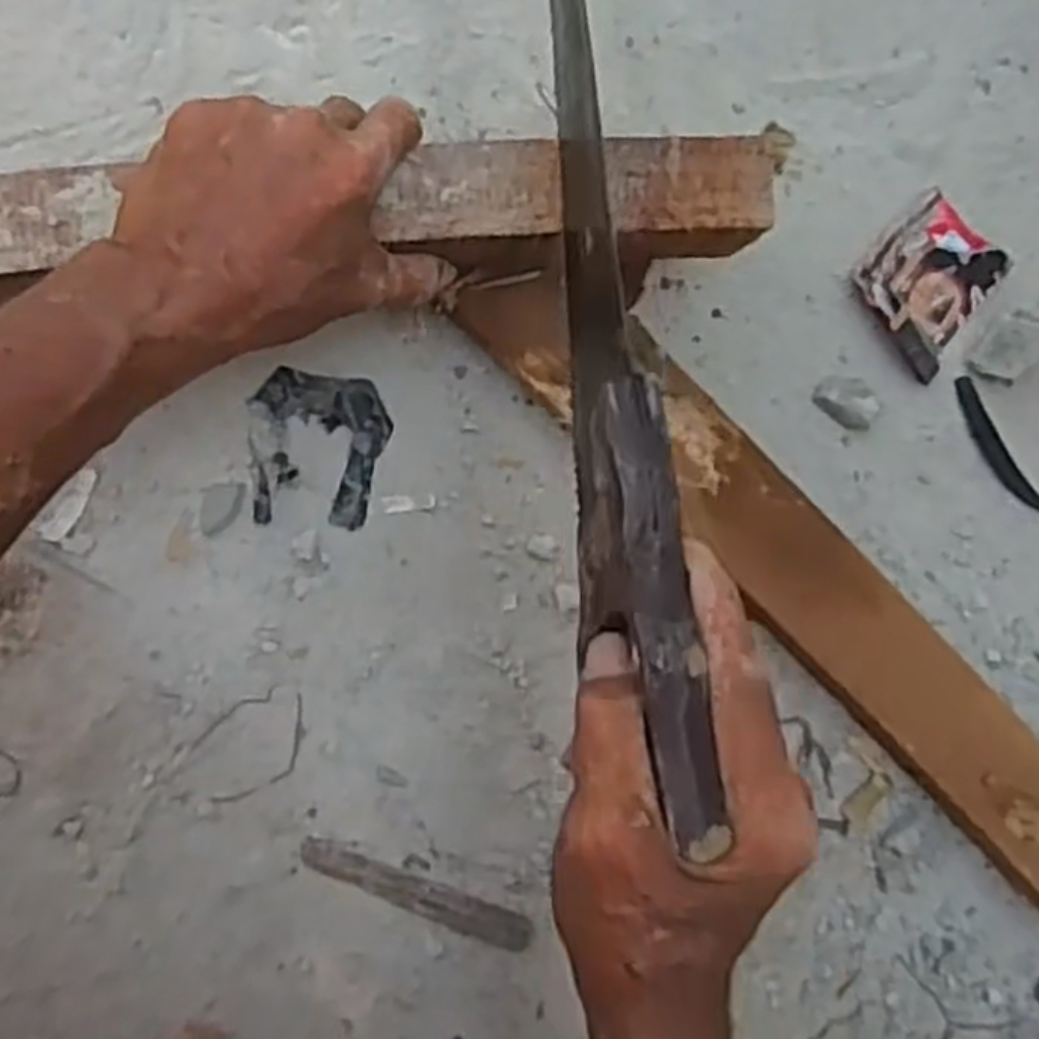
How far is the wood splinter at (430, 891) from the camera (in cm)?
46.9
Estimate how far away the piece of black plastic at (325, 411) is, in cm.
47.9
